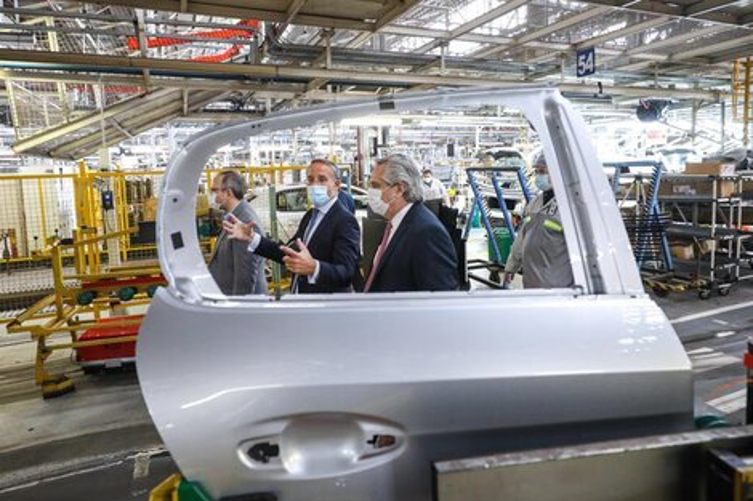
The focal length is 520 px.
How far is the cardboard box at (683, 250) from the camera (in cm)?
798.8
